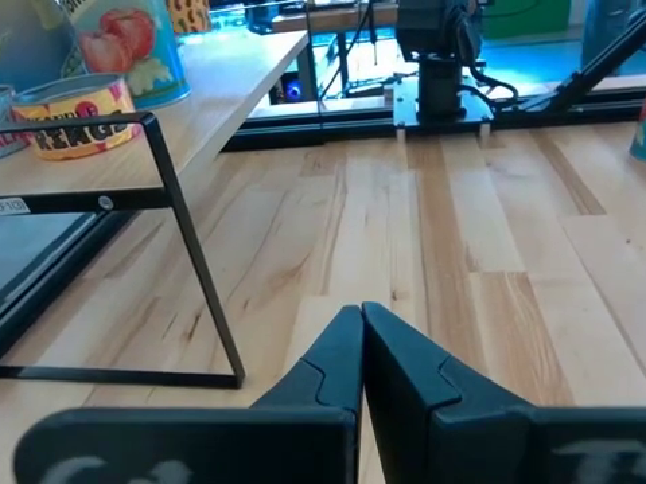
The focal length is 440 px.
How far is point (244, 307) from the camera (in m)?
0.347
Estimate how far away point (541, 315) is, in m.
0.301
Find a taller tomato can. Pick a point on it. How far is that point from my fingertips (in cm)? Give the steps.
Where the fingertips would meet: pixel (358, 323), depth ≈ 11.0 cm
Taller tomato can: pixel (127, 39), depth ≈ 28.7 cm
Forward = object depth − fingertip depth = 28.7 − 11.0 = 17.7 cm
Right of the fingertips ≈ -13.7 cm
Down from the fingertips ≈ -15.7 cm
Distance = √(forward² + right² + down²) = √(17.7² + (-13.7)² + (-15.7)²) = 27.3 cm
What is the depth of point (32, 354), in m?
0.332
